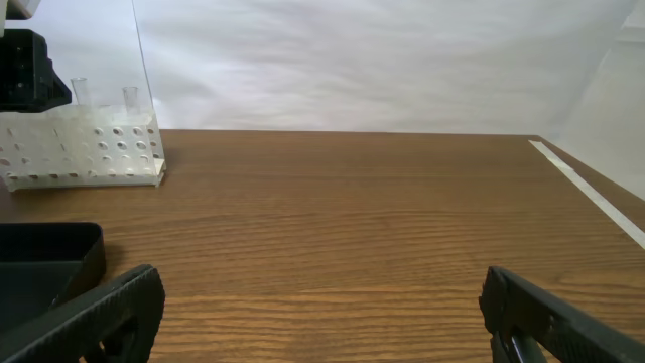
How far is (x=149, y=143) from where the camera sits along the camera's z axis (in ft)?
1.348

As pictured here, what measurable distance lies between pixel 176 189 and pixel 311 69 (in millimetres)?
303

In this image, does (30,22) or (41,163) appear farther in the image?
(30,22)

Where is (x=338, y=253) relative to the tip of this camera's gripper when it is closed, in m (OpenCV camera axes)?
(0.016, 0.046, 0.261)

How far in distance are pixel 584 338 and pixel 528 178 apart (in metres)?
0.560

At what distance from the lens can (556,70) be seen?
625 mm

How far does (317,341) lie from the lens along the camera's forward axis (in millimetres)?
269

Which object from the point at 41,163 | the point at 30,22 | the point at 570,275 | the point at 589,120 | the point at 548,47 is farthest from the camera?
the point at 589,120

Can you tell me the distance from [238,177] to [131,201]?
13.8 cm

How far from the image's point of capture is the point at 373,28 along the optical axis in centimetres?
54.7

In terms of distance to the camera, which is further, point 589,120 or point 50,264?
point 589,120

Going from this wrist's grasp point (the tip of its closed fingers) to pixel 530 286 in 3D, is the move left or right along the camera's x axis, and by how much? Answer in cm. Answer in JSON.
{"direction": "right", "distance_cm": 5.0}

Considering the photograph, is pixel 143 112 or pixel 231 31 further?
pixel 231 31

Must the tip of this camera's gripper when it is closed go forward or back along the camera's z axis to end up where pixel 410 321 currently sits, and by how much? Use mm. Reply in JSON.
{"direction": "forward", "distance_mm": 194}

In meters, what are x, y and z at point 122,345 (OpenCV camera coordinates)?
(-0.049, 0.040, 0.081)

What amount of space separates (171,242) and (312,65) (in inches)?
14.75

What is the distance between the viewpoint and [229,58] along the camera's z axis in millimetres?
547

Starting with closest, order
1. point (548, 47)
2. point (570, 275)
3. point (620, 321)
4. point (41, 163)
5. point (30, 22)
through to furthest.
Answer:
point (620, 321)
point (570, 275)
point (41, 163)
point (30, 22)
point (548, 47)

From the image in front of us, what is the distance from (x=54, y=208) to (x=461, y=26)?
0.655m

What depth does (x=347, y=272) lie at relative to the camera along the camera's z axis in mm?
336

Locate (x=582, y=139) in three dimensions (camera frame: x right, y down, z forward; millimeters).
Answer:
(526, -92, 661)

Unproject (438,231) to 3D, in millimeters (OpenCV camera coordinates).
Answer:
(142, 57, 403)

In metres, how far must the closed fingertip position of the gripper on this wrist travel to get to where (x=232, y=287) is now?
0.237

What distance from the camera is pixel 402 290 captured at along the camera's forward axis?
32.1 centimetres

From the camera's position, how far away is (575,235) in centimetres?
41.8

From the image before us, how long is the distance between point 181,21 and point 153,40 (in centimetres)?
5.6

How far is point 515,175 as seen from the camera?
0.542 m
